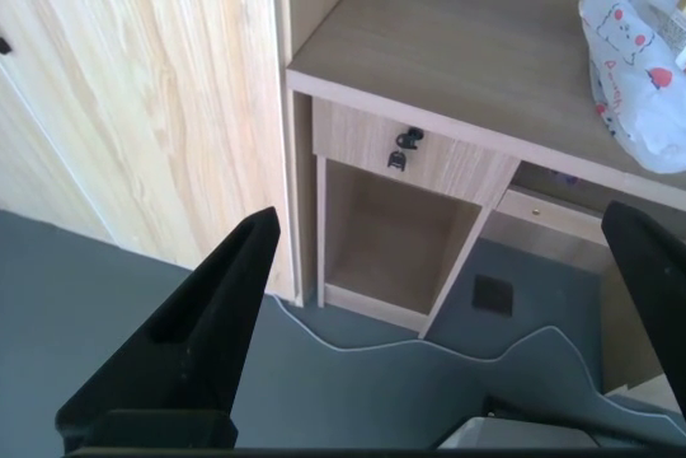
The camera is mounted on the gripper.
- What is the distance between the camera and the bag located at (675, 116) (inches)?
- 18.9 inches
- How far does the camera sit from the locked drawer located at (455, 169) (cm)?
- 59.2 centimeters
